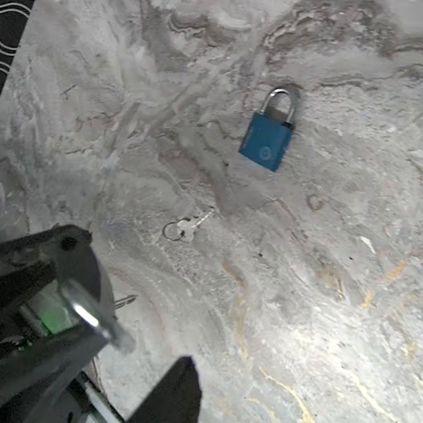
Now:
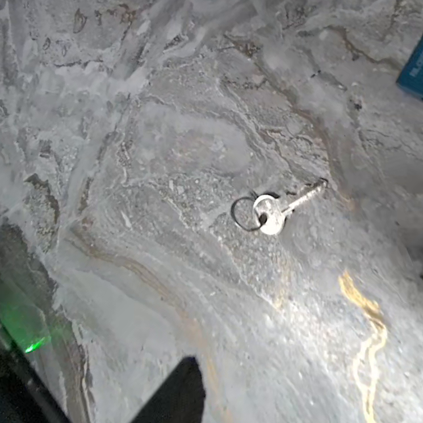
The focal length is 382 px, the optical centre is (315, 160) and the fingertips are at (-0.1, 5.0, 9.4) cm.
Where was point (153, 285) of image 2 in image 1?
[128, 282]
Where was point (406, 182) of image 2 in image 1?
[250, 204]
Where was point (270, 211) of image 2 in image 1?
[185, 229]
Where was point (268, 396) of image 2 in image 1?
[191, 334]
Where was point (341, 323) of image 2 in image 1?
[224, 286]
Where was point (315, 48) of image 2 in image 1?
[205, 133]
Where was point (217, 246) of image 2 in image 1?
[161, 253]
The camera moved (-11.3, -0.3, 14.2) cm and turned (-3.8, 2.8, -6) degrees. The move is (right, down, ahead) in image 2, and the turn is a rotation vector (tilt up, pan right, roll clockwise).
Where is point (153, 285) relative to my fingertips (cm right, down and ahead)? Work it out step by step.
In image 1: (128, 282)
Lens distortion: small
Corrected for the turn = (128, 282) rotated by (3.8, -2.8, 6) degrees = (97, 236)
Parallax in x = 97 - 153 = -56 px
Pixels from centre = 97 - 315 = -218 px
Depth = (focal length × move right - pixels from centre × move ahead) / parallax = (382 × (-11.3) - (-218) × 14.2) / (-56) = (-4316.6 - (-3095.6)) / (-56) = -1221 / (-56) = 21.8 cm
Right of the camera ≈ -9.3 cm
Down from the camera ≈ 6.7 cm
Offset = (right, down, depth) - fingertips = (-9.3, 6.7, 21.8) - (-0.1, 5.0, 9.4) = (-9.2, 1.7, 12.4) cm
Between the fingers? no
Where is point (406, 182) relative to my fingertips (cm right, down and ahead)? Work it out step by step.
In image 1: (250, 204)
Lens distortion: small
Corrected for the turn = (250, 204) rotated by (3.8, -2.8, 6) degrees = (228, 171)
Parallax in x = 228 - 406 = -178 px
Pixels from centre = 228 - 315 = -87 px
Depth = (focal length × move right - pixels from centre × move ahead) / parallax = (382 × (-11.3) - (-87) × 14.2) / (-178) = (-4316.6 - (-1235.4)) / (-178) = -3081.2 / (-178) = 17.3 cm
Right of the camera = (x - centre x) × depth / focal length = (406 - 315) × 17.3 / 382 = 4.1 cm
Down from the camera = (y - centre y) × depth / focal length = (182 - 160) × 17.3 / 382 = 1.0 cm
Offset = (right, down, depth) - fingertips = (4.1, 1.0, 17.3) - (-0.1, 5.0, 9.4) = (4.2, -4.0, 7.9) cm
Between the fingers? no
